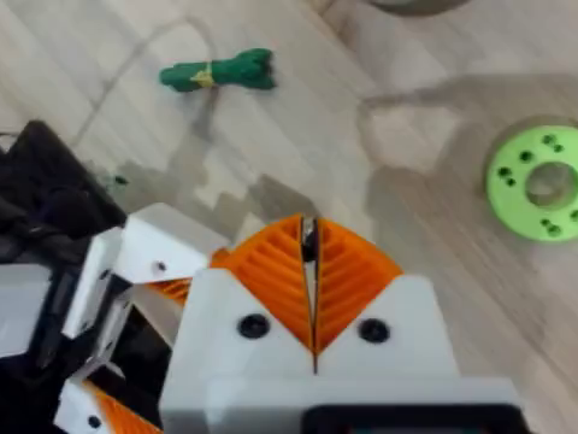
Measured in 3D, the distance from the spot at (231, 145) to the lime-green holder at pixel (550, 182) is 27.6 centimeters.
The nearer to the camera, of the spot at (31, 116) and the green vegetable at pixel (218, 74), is the green vegetable at pixel (218, 74).
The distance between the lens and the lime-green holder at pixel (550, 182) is 34.1 centimeters.
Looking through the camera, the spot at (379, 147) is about 37.7 centimeters away.
